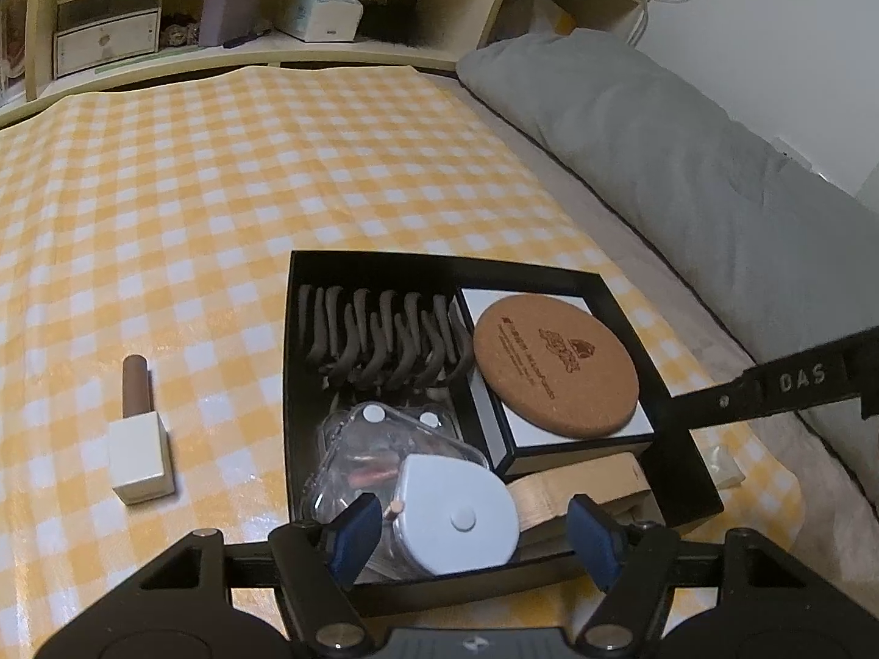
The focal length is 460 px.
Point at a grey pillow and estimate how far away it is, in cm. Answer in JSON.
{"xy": [785, 256], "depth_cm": 42.1}
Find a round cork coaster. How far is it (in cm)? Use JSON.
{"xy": [548, 358], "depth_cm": 23.8}
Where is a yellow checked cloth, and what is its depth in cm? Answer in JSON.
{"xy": [148, 217], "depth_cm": 27.5}
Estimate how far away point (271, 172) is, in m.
0.345
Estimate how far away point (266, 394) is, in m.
0.242
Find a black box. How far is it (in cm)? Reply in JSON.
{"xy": [680, 481], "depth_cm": 22.7}
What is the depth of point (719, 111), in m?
0.556
